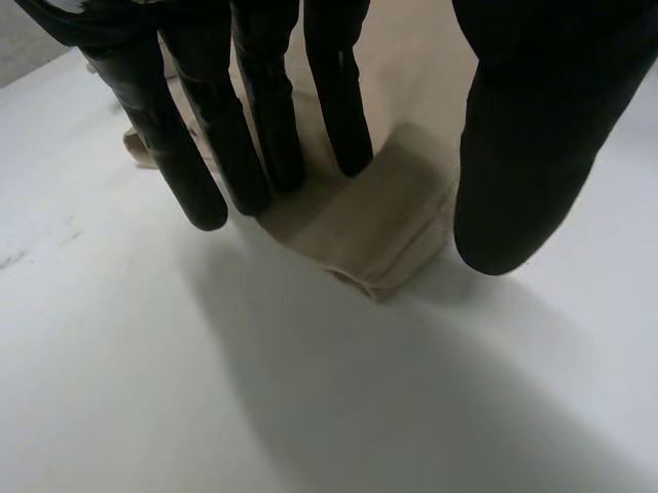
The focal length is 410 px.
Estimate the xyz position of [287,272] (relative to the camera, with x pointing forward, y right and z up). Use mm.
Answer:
(158, -17, -9)

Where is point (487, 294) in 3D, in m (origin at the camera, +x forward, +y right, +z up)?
(0.126, 0.050, -0.014)

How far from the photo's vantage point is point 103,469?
12.9 centimetres

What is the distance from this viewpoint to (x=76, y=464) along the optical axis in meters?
0.133

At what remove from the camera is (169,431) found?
13.0 centimetres

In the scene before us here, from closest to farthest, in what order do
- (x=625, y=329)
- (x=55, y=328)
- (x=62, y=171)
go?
(x=625, y=329), (x=55, y=328), (x=62, y=171)

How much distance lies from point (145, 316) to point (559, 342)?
153 mm

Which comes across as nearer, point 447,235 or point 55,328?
point 447,235

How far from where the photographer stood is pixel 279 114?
0.144m

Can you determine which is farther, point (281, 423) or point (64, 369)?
point (64, 369)

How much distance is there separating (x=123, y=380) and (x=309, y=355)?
0.243 feet

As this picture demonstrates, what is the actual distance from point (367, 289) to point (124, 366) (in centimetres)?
9.8

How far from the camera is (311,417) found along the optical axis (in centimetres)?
11.9

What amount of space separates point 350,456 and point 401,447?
0.014 metres

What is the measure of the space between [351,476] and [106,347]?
0.377 feet

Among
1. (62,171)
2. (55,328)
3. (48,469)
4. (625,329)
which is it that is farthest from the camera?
(62,171)

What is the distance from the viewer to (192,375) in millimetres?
141

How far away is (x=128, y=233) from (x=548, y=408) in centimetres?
20.5

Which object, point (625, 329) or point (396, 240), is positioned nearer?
point (625, 329)

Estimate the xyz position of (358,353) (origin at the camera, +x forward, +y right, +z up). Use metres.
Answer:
(0.127, 0.009, -0.033)

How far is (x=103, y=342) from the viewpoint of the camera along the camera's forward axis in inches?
6.58

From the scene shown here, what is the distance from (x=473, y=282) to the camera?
0.131m

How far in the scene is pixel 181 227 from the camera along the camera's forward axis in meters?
0.204
